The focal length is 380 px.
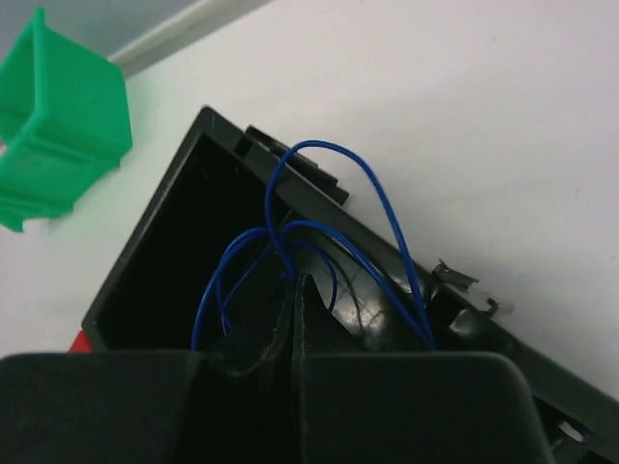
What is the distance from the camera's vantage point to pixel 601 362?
0.13m

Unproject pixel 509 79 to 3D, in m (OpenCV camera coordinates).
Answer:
(0.089, -0.070, 0.170)

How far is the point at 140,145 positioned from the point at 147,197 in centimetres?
5.5

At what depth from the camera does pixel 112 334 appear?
0.567ft

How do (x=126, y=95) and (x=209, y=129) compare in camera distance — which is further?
(x=126, y=95)

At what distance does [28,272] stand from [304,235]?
388 millimetres

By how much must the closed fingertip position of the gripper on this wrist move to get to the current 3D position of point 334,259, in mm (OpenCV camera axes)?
(17, -7, 46)

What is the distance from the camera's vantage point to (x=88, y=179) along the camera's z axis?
1.192 ft

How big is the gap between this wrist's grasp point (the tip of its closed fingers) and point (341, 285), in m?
0.05

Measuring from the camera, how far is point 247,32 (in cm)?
28.3

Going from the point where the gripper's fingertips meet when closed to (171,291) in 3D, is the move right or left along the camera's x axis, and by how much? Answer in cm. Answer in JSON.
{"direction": "left", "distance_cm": 6.4}

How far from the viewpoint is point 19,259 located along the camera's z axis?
448mm

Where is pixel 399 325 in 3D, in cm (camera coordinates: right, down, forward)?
(4.0, 4.1, 17.1)

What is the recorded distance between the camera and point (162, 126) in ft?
1.06

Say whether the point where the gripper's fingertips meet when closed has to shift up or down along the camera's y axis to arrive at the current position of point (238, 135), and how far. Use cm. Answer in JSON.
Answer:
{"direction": "up", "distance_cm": 5.5}

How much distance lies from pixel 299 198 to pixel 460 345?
0.06 m

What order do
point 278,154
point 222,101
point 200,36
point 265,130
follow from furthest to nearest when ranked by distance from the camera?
point 200,36
point 222,101
point 265,130
point 278,154

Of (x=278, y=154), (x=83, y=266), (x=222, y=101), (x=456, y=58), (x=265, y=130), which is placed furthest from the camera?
(x=83, y=266)

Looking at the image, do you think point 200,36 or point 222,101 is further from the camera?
point 200,36

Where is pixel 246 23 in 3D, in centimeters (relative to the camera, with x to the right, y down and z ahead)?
(-4.9, -15.9, 28.6)

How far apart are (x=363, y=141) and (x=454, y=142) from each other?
4.9 cm

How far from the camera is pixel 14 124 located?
1.316 feet

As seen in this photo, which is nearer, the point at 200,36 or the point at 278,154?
the point at 278,154

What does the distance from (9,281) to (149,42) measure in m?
0.33

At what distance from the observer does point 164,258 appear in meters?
0.18

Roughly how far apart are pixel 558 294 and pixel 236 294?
159mm

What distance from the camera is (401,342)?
16.9cm
